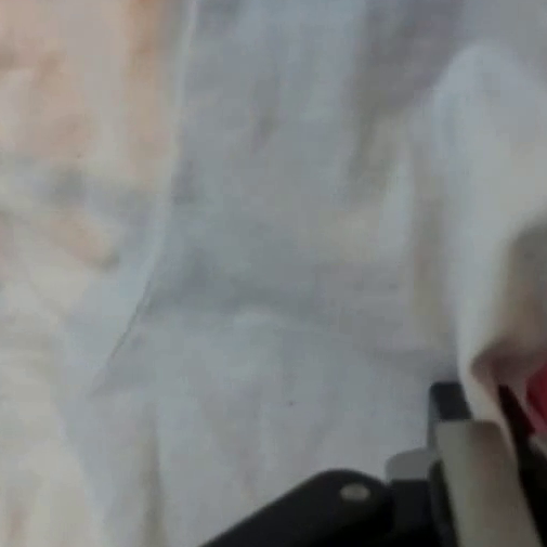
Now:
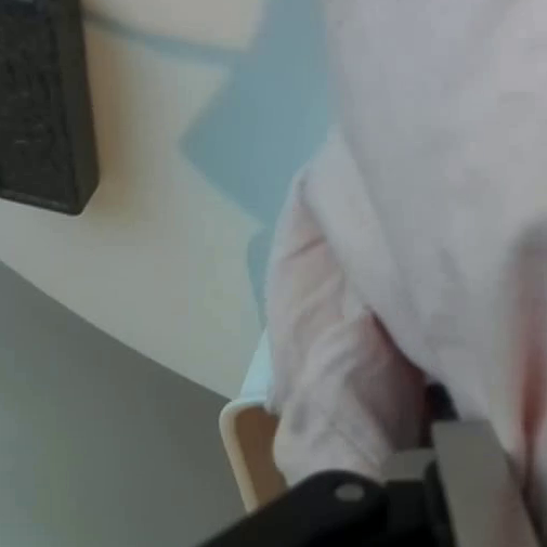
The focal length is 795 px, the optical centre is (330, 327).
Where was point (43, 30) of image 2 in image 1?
out of view
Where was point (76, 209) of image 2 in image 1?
out of view
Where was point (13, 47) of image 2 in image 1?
out of view
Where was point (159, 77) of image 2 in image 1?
out of view
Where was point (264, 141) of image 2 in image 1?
out of view
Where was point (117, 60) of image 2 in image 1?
out of view
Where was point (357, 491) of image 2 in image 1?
on the gripper
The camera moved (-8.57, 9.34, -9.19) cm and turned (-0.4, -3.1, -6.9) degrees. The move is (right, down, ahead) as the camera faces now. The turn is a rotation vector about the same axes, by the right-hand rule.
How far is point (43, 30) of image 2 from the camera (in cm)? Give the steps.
In image 1: out of view, so can't triangulate
Depth ≈ 33.6 cm
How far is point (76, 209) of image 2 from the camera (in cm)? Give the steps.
In image 1: out of view, so can't triangulate
Depth ≈ 42.3 cm
